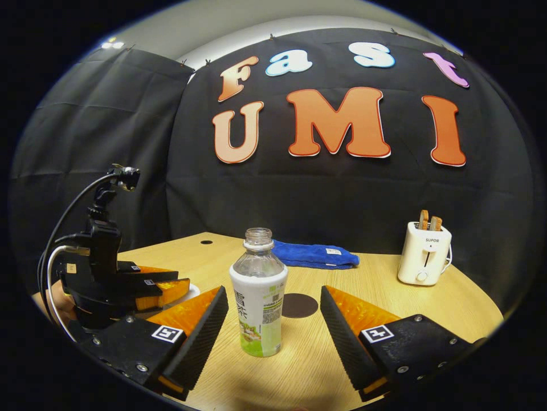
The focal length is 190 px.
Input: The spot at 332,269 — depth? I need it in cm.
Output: Somewhere near 53.5 cm.
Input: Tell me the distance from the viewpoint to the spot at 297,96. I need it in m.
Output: 0.684 m, roughly.
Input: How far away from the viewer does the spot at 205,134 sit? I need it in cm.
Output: It's roughly 99.7 cm from the lens.
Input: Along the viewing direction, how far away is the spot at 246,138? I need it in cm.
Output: I'd say 84.4 cm.
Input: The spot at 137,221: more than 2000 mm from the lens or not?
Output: No
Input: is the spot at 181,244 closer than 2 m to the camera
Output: Yes
